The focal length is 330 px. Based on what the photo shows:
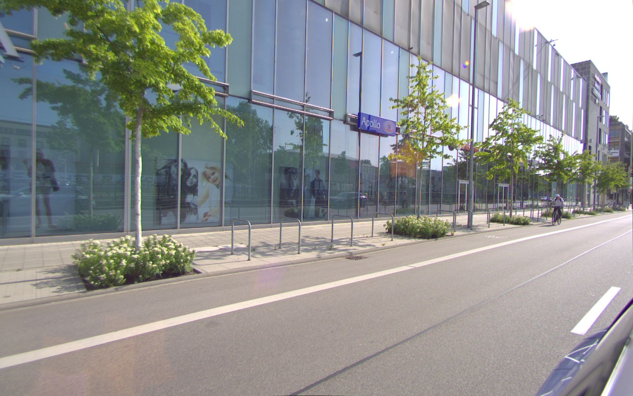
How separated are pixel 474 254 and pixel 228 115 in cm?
693

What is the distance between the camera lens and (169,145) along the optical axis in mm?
10432

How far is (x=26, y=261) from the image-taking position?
21.2ft

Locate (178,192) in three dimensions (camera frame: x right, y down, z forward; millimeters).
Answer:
(-4665, -72, 11402)

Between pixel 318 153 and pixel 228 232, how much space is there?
913 centimetres

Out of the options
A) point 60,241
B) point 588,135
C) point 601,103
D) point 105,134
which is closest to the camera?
point 60,241

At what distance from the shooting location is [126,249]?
21.8 feet

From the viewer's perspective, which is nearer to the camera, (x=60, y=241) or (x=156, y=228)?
(x=60, y=241)

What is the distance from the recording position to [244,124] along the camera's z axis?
735 cm

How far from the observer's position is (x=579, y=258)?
7983 mm

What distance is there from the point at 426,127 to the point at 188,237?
31.4 ft

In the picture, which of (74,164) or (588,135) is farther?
(588,135)

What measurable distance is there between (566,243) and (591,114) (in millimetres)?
50721

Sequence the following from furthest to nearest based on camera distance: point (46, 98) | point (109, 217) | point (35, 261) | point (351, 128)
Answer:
point (351, 128) > point (109, 217) > point (46, 98) > point (35, 261)

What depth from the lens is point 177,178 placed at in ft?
33.5

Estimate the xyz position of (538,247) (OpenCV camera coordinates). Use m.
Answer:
(6.74, 1.51, 9.75)

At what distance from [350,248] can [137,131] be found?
5935mm

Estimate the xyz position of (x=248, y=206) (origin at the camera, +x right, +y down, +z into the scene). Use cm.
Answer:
(-514, 95, 2618)

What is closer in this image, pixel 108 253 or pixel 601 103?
pixel 108 253

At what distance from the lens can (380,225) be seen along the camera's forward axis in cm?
1457

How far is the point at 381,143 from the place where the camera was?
16844mm

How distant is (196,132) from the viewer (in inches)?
465

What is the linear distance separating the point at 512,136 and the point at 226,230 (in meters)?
16.8
